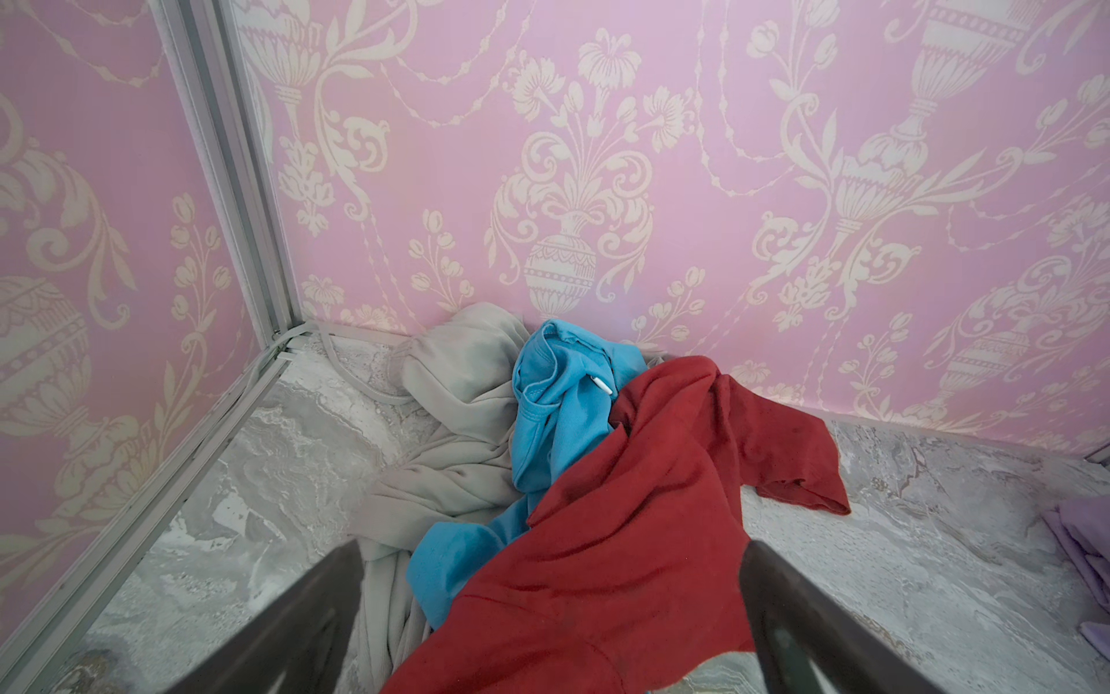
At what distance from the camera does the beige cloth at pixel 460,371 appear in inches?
It's roughly 14.6 inches from the lens.
